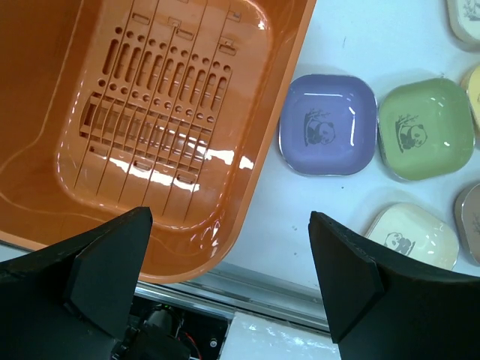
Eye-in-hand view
Input: Would the orange bin at pixel (145, 103) get closer to the centre if the camera's view shifted right?
Output: no
Input: Does the orange bin at pixel (145, 103) appear somewhere other than right of the photo's centre?
Output: yes
